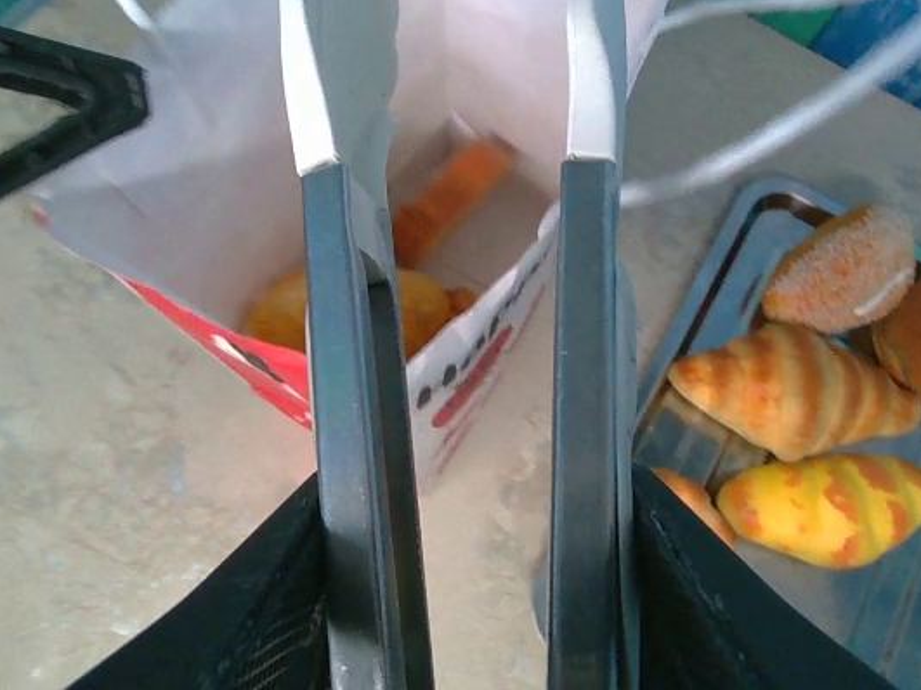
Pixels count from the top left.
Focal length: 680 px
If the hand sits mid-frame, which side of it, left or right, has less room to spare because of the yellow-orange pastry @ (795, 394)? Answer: right
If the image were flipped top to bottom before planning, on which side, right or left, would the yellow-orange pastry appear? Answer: right
